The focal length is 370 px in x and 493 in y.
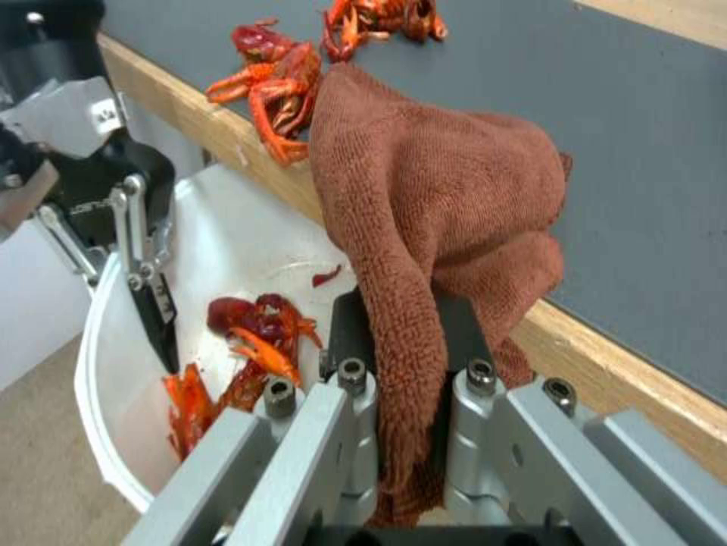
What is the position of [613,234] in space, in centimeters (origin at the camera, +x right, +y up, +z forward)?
(13.1, 1.8, 19.2)

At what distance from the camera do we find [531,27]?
1.187ft

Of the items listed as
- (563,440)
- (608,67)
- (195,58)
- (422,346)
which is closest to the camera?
(563,440)

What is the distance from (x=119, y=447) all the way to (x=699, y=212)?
0.34 meters

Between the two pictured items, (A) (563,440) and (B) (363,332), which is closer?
(A) (563,440)

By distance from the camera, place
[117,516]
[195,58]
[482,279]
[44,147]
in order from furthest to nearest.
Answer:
[117,516] > [195,58] > [44,147] > [482,279]

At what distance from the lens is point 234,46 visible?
0.887 ft

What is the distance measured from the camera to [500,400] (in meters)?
0.08

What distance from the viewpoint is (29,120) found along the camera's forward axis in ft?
0.63

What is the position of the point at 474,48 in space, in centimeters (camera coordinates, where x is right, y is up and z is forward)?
(9.5, 14.9, 31.4)

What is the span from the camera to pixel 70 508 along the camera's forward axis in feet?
2.48

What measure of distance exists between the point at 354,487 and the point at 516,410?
0.139 ft

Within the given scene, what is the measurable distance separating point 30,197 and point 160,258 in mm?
87

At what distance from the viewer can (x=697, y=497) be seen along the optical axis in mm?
60

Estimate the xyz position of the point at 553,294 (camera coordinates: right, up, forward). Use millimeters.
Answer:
(85, -5, 164)

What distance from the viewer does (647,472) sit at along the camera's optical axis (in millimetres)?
66

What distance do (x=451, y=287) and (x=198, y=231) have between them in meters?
0.24

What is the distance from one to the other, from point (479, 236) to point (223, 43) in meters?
0.23

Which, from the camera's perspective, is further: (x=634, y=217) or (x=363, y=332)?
(x=634, y=217)

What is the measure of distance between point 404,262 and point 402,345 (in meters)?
0.02

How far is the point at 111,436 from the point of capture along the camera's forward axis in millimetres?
201

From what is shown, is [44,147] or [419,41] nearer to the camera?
[44,147]

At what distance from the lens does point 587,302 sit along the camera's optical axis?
6.45 inches
